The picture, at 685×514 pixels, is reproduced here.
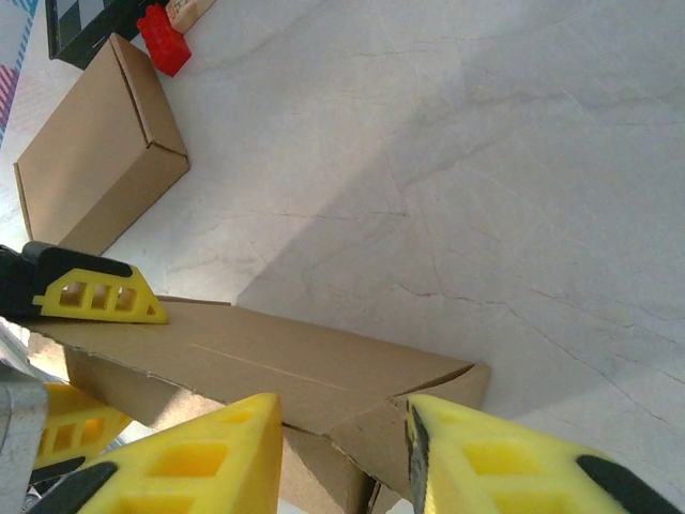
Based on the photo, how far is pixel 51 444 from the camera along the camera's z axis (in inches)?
6.46

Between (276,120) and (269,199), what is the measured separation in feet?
0.213

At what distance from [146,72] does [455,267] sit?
1.154 ft

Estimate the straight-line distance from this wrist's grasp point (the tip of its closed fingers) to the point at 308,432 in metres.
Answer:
0.020

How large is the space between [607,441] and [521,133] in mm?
171

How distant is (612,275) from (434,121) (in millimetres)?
138

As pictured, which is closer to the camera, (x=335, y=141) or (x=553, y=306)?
(x=553, y=306)

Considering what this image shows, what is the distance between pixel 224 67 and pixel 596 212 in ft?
1.054

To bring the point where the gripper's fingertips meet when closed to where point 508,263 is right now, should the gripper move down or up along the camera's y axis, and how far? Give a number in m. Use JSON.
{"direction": "up", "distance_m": 0.032}

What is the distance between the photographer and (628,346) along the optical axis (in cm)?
20.9

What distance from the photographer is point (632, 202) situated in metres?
0.213

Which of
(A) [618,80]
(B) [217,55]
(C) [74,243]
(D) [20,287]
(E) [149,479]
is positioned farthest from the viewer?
(C) [74,243]

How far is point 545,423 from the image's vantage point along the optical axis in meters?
0.223

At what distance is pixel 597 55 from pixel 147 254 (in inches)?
15.23

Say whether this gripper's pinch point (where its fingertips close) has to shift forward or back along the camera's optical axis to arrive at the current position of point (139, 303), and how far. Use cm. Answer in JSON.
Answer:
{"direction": "forward", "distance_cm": 10.2}

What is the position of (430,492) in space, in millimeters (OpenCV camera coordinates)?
(16, 39, 70)

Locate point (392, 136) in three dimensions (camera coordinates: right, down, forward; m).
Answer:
(0.037, -0.083, 0.286)

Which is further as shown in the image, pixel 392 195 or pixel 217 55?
pixel 217 55

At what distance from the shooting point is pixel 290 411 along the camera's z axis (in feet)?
0.384

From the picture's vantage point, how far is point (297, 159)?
1.065 ft

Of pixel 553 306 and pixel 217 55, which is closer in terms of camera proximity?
pixel 553 306

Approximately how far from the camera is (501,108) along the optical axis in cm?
25.1

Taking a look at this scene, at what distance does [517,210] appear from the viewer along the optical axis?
0.241m

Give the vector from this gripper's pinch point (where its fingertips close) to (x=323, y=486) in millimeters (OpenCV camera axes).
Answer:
(-5, 27, 20)

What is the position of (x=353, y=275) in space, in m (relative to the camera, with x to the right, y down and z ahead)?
(0.011, 0.012, 0.290)

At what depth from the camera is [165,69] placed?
40.1cm

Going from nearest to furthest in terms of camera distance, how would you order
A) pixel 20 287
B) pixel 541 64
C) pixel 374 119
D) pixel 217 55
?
pixel 20 287, pixel 541 64, pixel 374 119, pixel 217 55
